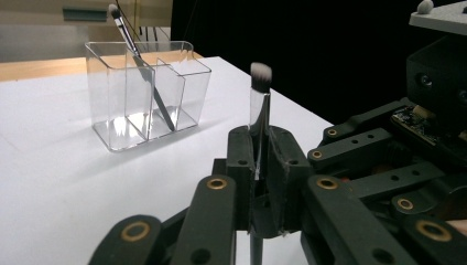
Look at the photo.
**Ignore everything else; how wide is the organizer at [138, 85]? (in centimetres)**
~13.0 centimetres

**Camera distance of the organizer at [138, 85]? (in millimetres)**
~234 millimetres

